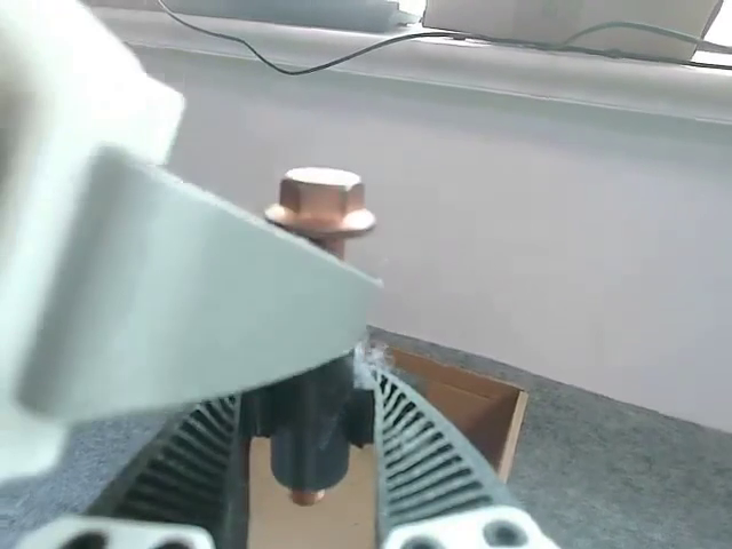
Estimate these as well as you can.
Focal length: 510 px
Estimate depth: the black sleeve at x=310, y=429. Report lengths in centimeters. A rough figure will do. It's 11cm away.
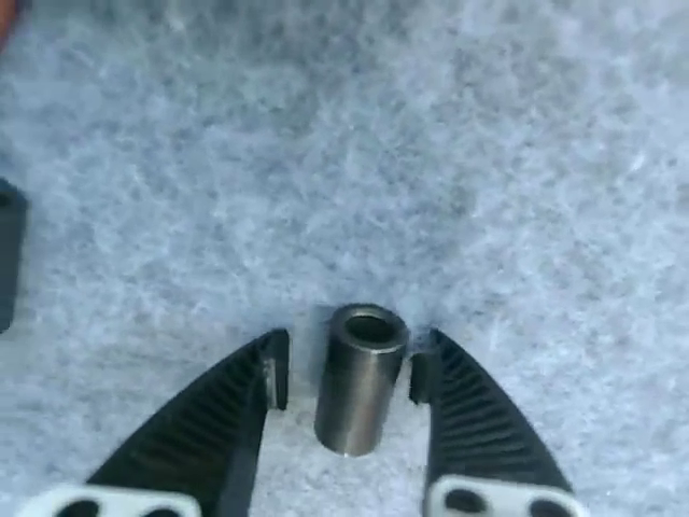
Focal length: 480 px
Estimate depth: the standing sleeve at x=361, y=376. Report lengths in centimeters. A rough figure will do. It's 11cm away.
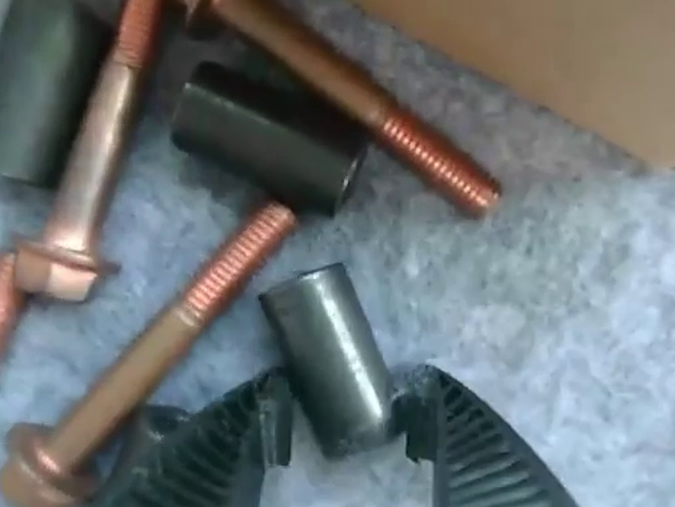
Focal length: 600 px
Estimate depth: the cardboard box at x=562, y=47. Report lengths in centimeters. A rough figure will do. It's 9cm away.
